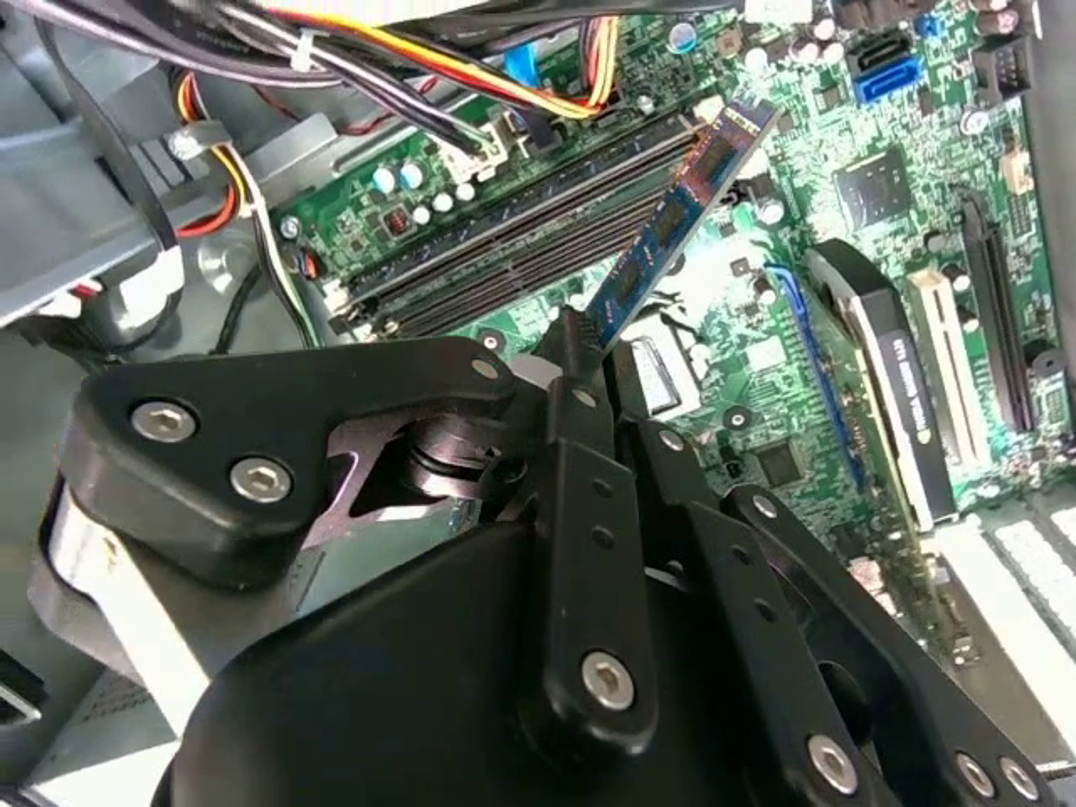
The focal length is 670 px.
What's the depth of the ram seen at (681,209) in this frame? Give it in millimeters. Looks like 156 millimeters.
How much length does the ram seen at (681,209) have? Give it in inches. Best guess, 2.4 inches.
